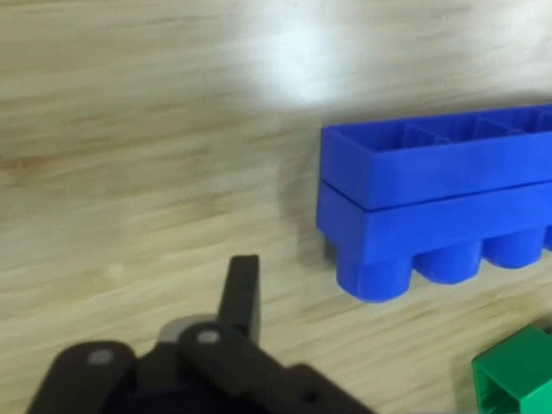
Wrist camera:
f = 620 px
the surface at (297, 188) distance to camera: 21.8 centimeters
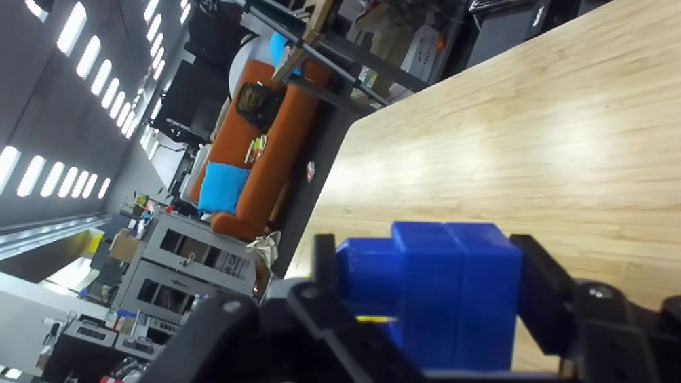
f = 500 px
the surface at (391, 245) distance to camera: 16.4 centimeters
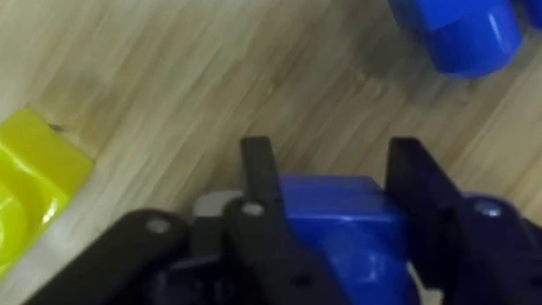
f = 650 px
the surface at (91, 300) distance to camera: 9.8 centimeters
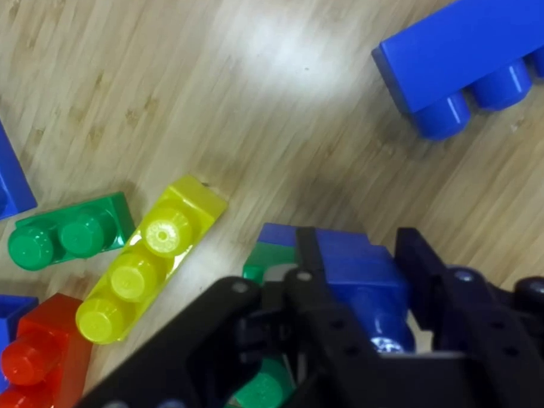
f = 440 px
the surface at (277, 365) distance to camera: 17.8 centimeters
